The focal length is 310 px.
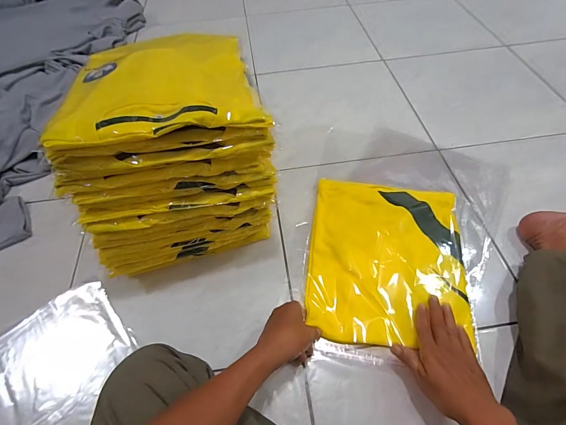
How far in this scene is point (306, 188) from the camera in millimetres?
695

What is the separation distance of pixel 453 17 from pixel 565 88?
0.522 m

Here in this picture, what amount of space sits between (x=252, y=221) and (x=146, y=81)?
269 mm

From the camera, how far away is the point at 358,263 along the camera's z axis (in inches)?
22.49

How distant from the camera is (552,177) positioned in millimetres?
715

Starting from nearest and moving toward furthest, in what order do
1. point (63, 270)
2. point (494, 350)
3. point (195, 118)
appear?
point (195, 118)
point (494, 350)
point (63, 270)

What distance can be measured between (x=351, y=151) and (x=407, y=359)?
18.93 inches

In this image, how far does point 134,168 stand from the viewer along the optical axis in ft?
1.317

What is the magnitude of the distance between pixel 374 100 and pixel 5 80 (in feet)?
3.899

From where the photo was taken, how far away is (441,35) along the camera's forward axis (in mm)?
1143

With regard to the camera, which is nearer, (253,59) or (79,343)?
(79,343)

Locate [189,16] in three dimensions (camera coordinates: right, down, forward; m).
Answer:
(-0.410, -0.859, 1.366)

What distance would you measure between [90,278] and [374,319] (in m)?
0.533

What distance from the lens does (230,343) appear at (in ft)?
1.707

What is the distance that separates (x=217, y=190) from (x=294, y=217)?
23.5 cm

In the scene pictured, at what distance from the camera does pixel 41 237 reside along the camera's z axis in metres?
0.669

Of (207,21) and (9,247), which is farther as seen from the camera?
(207,21)

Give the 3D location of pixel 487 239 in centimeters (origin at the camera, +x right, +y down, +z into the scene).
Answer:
(39.7, 5.2, 60.5)

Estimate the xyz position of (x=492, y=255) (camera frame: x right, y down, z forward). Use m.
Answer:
(0.399, 0.081, 0.593)

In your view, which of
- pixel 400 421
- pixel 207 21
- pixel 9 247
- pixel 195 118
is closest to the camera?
pixel 195 118

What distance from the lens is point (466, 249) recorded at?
600 mm

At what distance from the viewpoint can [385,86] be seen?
3.002 ft

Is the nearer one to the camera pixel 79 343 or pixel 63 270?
pixel 79 343
